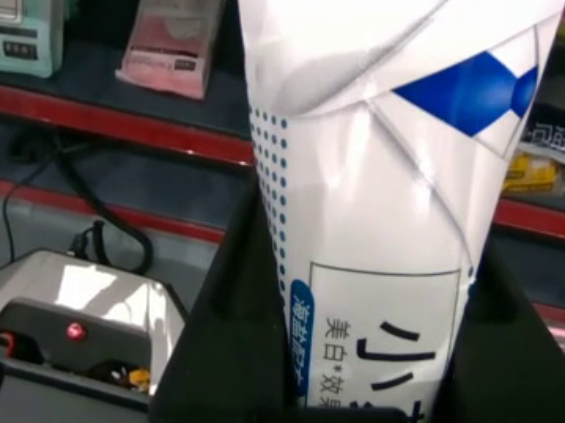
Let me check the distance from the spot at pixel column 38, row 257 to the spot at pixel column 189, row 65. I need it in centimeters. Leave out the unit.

48.9

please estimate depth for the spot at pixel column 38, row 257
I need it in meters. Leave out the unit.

0.954

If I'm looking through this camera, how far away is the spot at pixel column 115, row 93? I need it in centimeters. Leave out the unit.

73.1

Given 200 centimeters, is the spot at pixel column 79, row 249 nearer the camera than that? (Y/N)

Y

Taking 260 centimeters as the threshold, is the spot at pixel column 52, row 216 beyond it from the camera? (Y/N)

N

